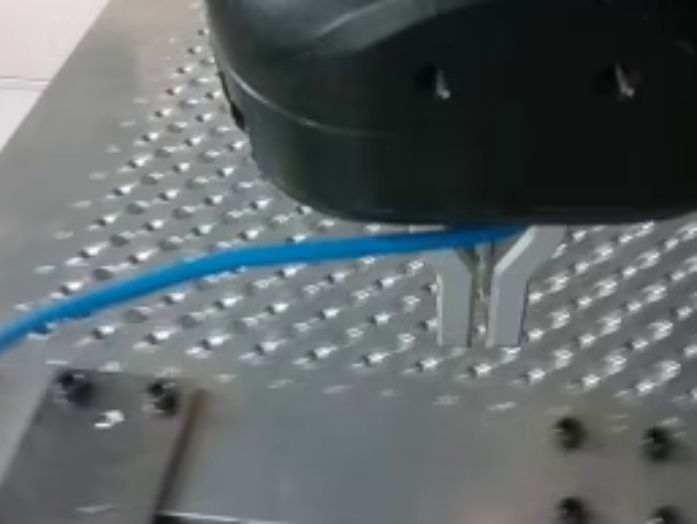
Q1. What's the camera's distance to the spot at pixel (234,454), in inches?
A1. 11 inches.

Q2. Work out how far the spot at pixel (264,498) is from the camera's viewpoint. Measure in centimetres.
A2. 26 centimetres.

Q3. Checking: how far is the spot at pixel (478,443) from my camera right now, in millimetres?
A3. 279 millimetres.

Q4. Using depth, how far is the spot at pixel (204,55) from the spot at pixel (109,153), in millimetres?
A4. 93 millimetres.

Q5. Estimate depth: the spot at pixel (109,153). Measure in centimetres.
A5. 39 centimetres.

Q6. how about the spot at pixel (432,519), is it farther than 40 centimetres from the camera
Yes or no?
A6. No.

